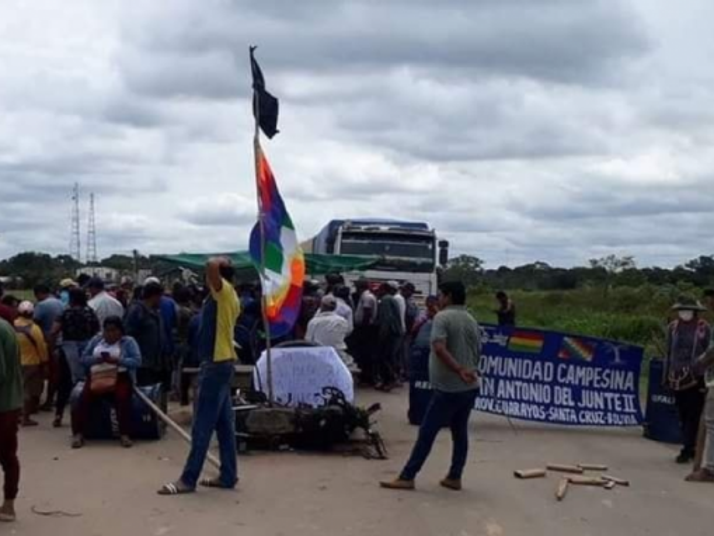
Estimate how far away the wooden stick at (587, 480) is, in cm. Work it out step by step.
Edge pixels: (567, 478), (607, 482)
True size ≈ 36.1 cm
Size in the image = √((607 - 567)² + (482 - 478)²) = 40 px
Focal length ≈ 1070 px
Distance = focal length · true size / size in the image = 1070 · 36.1 / 40 = 965.7 cm
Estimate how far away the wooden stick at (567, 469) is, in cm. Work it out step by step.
Edge pixels: (545, 467), (584, 470)
True size ≈ 36.6 cm
Size in the image = √((584 - 545)² + (470 - 467)²) = 39 px
Distance = focal length · true size / size in the image = 1070 · 36.6 / 39 = 1004.2 cm
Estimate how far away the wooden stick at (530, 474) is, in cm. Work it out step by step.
Edge pixels: (513, 475), (547, 471)
True size ≈ 31.4 cm
Size in the image = √((547 - 513)² + (475 - 471)²) = 34 px
Distance = focal length · true size / size in the image = 1070 · 31.4 / 34 = 988.2 cm
